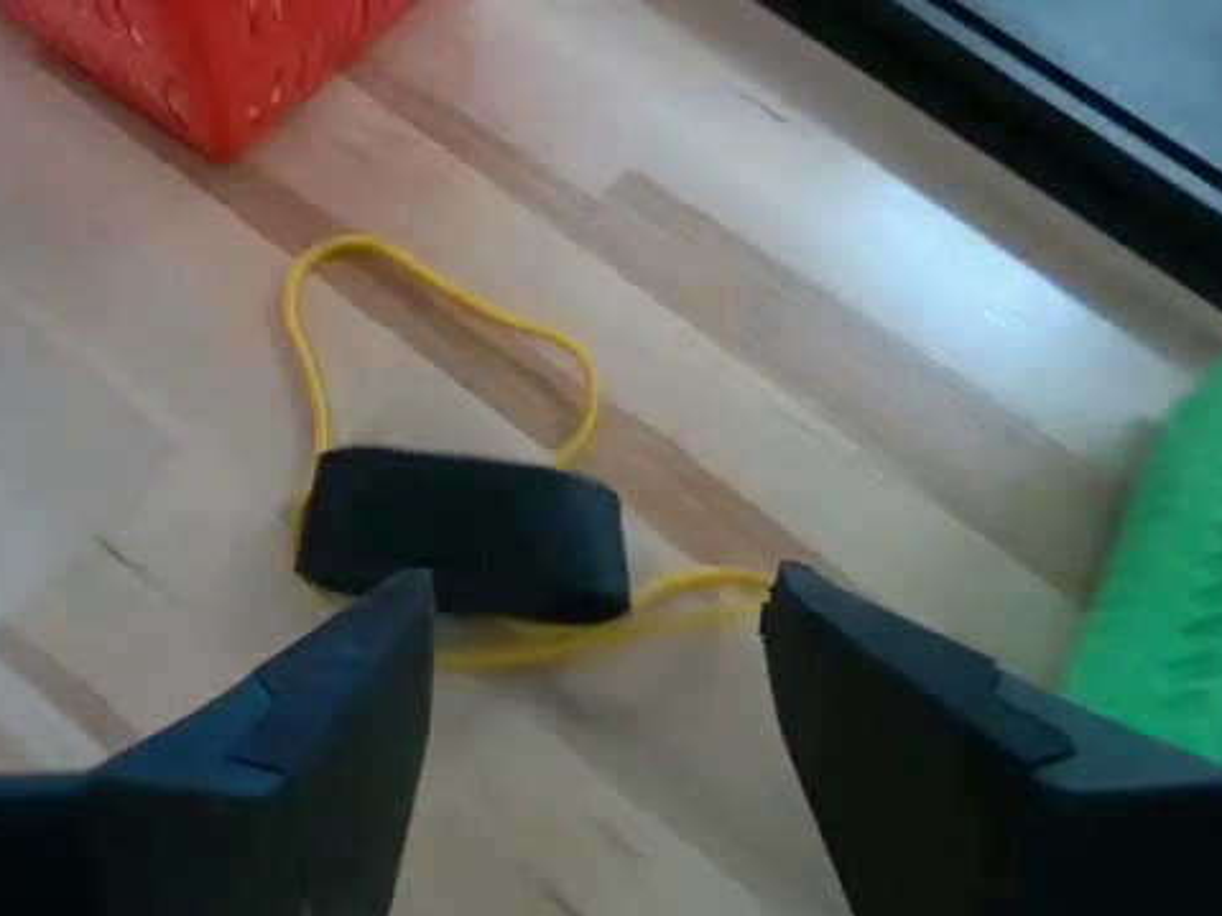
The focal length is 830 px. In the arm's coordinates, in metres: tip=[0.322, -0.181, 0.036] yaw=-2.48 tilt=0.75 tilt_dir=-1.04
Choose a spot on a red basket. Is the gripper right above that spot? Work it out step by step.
Red basket: pixel (213, 62)
Where the gripper would land: (557, 656)
Offset right in the image ~ -0.067 m
Offset up in the image ~ 0.096 m
Image right, in the arm's axes = (cos(yaw), sin(yaw)) = (cos(-2.48), sin(-2.48)) = (-0.789, -0.614)
Image up, in the arm's axes = (-sin(yaw), cos(yaw)) = (0.614, -0.789)
Move = offset right * image right + offset up * image up = -0.067 * (-0.789, -0.614) + 0.096 * (0.614, -0.789) = (0.112, -0.035) m
New position = tip + move = (0.322, -0.181) + (0.112, -0.035) = (0.434, -0.216) m
Length of the move = sqrt(0.112**2 + (-0.035)**2) = 0.117 m
Lined up (within 0.02 m)? 0.117 >= 0.02, so no
